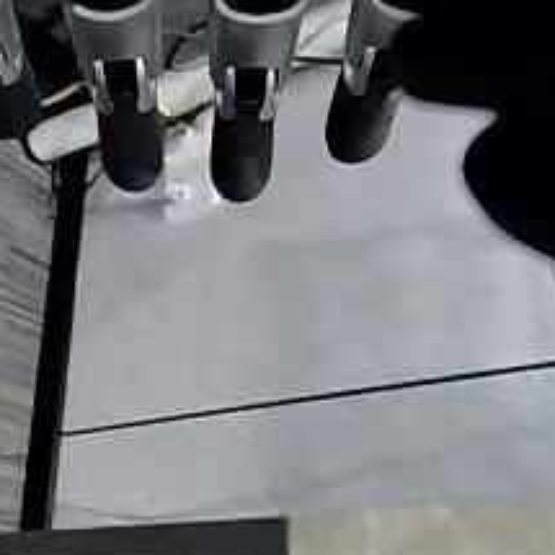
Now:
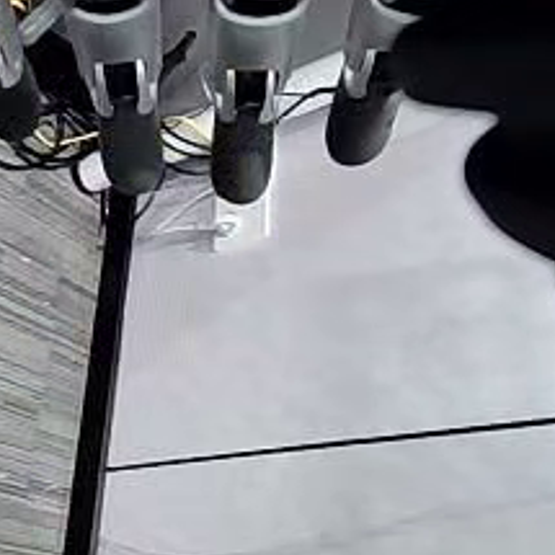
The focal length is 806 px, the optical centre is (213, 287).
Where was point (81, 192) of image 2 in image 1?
[31, 161]
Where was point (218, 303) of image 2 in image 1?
[169, 268]
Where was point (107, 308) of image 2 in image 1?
[59, 276]
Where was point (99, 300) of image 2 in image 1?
[51, 269]
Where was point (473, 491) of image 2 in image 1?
[412, 439]
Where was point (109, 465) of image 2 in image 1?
[64, 430]
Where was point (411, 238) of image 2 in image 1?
[354, 202]
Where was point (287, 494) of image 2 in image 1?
[238, 448]
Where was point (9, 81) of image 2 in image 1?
on the gripper
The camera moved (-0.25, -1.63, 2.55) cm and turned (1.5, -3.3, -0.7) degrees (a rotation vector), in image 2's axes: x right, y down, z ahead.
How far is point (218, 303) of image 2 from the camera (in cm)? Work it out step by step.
Match in image 1: (169, 268)
Lens distortion: small
Without the rotation = (169, 268) rotated by (-1.5, 3.3, 0.7) degrees = (216, 289)
Shift in y = 289 − 303 = -14 px
Pixels from centre = 289 − 287 = 2 px
Depth = (focal length × move down − pixels from centre × move ahead) / shift = (806 × (-1.63) − 2 × 2.55) / (-14) = (-1313.78 − 5.1) / (-14) = -1318.88 / (-14) = 94.2 cm
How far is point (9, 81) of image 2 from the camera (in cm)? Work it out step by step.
Match in image 1: it moves with the camera, so can't triangulate
Depth ≈ 15.8 cm
